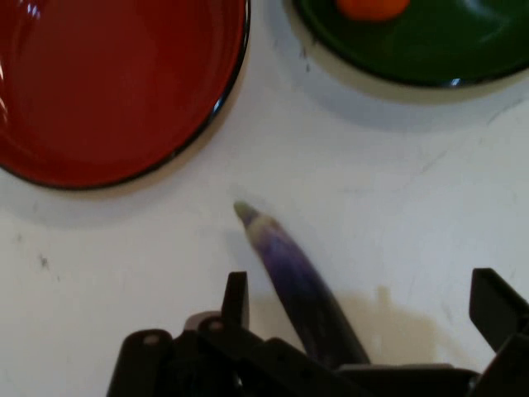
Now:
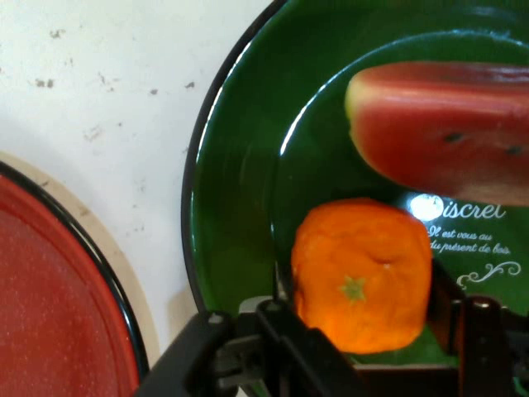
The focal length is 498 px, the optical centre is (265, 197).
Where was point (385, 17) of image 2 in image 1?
out of view
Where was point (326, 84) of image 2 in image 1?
out of view
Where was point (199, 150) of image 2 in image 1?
out of view
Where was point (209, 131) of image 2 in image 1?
out of view
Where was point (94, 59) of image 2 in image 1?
out of view
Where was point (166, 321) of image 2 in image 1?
[257, 19]
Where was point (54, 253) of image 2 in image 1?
out of view
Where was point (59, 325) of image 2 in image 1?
[193, 16]
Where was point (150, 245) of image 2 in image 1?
out of view
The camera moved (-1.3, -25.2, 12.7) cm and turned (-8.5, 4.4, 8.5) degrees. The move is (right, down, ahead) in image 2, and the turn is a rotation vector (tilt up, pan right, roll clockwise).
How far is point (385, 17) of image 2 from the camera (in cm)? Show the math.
Same point in image 1: out of view, so can't triangulate
Depth: about 21.2 cm
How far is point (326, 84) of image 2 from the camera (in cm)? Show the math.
Same point in image 1: out of view, so can't triangulate
Depth: about 22.5 cm
